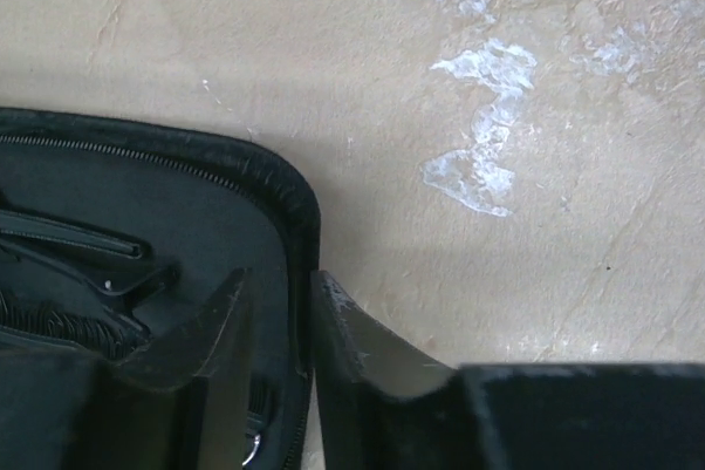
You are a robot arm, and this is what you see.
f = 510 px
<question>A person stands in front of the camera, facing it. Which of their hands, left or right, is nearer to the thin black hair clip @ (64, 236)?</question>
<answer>right</answer>
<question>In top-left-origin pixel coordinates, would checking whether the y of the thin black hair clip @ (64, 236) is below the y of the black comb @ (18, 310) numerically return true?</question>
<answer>yes</answer>
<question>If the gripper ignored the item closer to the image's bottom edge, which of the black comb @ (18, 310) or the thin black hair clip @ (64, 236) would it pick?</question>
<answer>the thin black hair clip</answer>
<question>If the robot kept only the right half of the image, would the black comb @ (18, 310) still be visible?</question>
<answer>no</answer>
